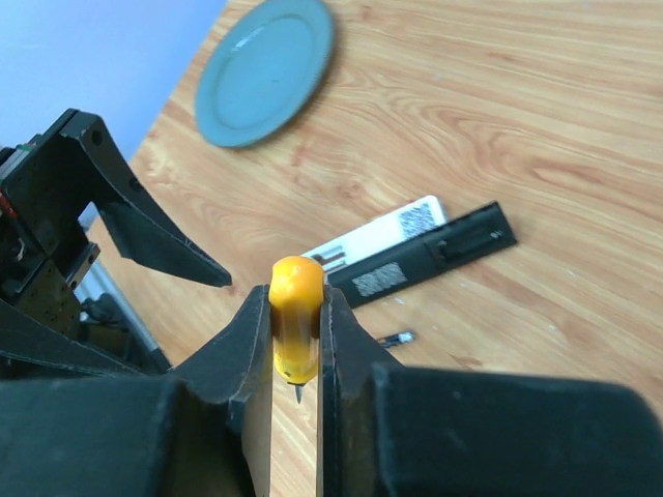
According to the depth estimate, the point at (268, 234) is 48 cm from the camera.
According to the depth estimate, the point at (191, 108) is 64 cm from the camera.
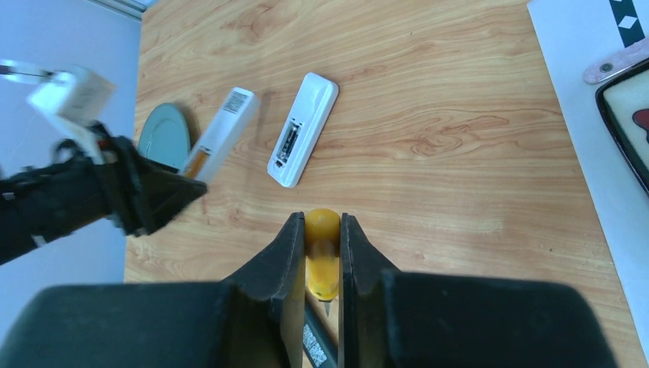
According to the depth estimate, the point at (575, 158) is 23 cm from the camera.
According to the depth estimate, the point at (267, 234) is 43 cm from the camera.
